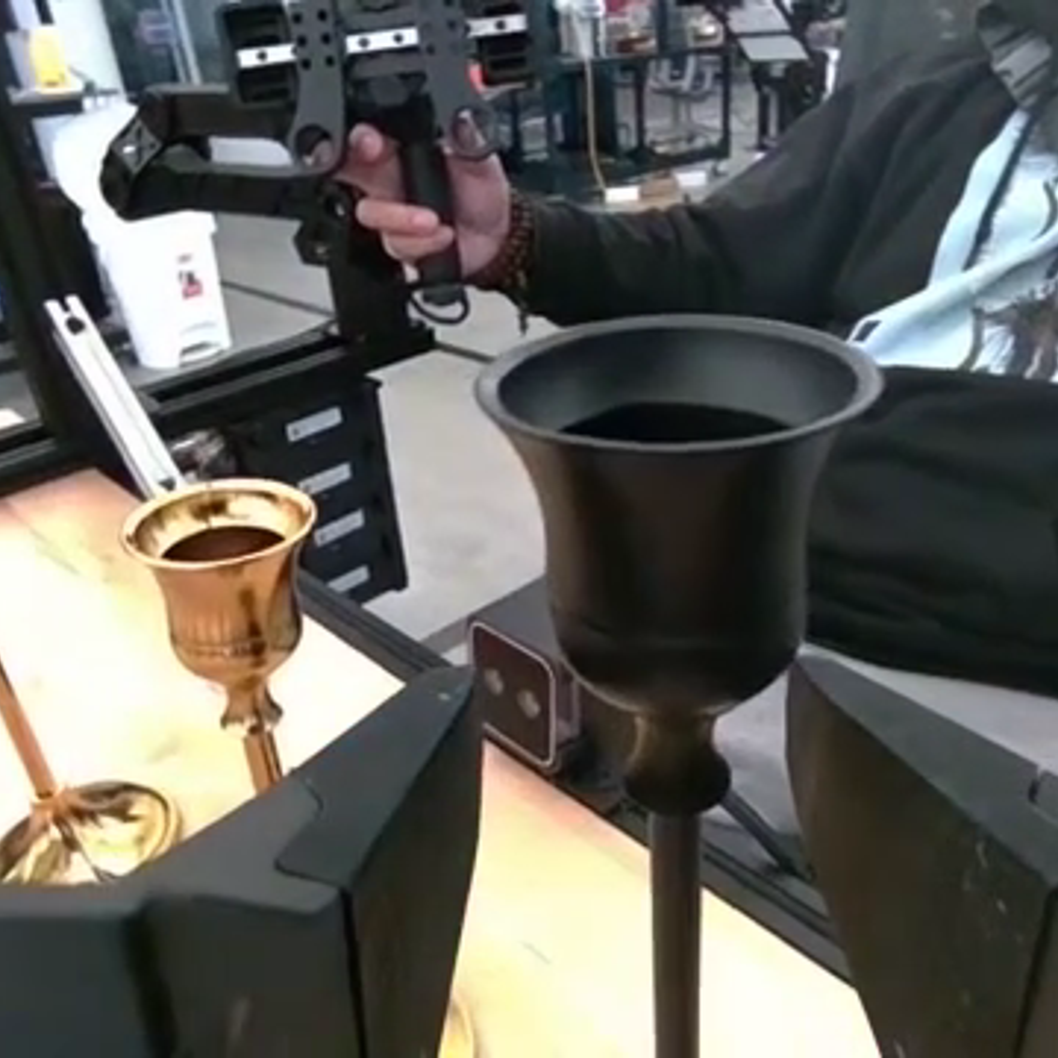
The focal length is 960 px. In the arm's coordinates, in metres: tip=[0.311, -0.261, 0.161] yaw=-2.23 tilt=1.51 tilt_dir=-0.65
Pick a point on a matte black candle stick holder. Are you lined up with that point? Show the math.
Matte black candle stick holder: at (680, 483)
Spot straight below the gripper: (642, 703)
Gap right in the image ≈ 0.003 m
Gap up in the image ≈ -0.025 m, after correcting for the viewing angle (in raw pixels, the point is above the landing spot)
Image right, in the arm's axes = (cos(yaw), sin(yaw)) = (cos(-2.23), sin(-2.23)) = (-0.612, -0.790)
Image up, in the arm's axes = (-sin(yaw), cos(yaw)) = (0.790, -0.612)
Move = gap right × image right + gap up × image up = 0.003 × (-0.612, -0.790) + (-0.025) × (0.790, -0.612) = (-0.022, 0.013) m
Target = tip + move = (0.311, -0.261) + (-0.022, 0.013) = (0.289, -0.248) m
Length of the move = √((-0.022)² + 0.013²) = 0.026 m
Lined up (within 0.02 m)? 0.026 ≥ 0.02, so no
